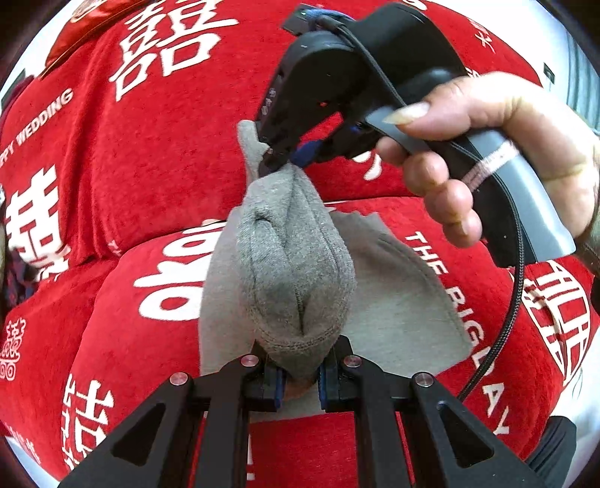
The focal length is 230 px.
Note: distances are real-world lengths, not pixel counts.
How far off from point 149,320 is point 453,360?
368 millimetres

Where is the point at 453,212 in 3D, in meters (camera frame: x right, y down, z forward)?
(0.062, -0.018, 0.079)

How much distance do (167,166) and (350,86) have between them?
33.3 centimetres

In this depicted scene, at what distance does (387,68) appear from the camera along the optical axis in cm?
7.2

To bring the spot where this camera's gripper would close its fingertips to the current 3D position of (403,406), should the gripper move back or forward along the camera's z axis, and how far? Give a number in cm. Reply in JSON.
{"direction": "back", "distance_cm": 6.8}

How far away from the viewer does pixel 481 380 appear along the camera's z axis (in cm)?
16.6

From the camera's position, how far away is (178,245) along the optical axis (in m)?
0.383

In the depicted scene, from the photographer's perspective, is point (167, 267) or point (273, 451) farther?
point (167, 267)

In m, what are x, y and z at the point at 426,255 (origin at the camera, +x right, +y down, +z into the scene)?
(0.186, -0.002, 0.312)

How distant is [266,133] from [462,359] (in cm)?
27.5

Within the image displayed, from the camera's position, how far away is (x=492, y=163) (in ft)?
0.204

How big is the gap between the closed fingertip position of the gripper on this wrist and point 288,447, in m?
0.130

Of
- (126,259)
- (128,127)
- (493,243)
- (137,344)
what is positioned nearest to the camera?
(493,243)

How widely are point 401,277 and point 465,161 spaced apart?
0.657ft

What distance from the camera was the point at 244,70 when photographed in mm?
266

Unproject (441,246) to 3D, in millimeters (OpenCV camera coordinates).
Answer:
(226, -17, 328)

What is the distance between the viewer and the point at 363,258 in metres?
0.287

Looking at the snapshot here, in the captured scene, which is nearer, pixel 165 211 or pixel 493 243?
pixel 493 243

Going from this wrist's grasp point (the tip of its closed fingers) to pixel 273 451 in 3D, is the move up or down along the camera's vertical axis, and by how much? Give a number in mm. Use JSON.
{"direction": "down", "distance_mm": 133}

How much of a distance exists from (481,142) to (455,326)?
208 mm

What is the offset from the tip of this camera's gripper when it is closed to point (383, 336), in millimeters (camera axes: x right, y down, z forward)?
(82, 46, 85)

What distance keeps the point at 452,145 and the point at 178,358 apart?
29.2cm

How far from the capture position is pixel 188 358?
21.4cm

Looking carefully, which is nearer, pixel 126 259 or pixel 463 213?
pixel 463 213

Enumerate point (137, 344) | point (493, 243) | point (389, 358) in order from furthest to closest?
point (137, 344)
point (389, 358)
point (493, 243)

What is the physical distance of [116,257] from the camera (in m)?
0.417

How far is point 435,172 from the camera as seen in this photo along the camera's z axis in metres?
0.080
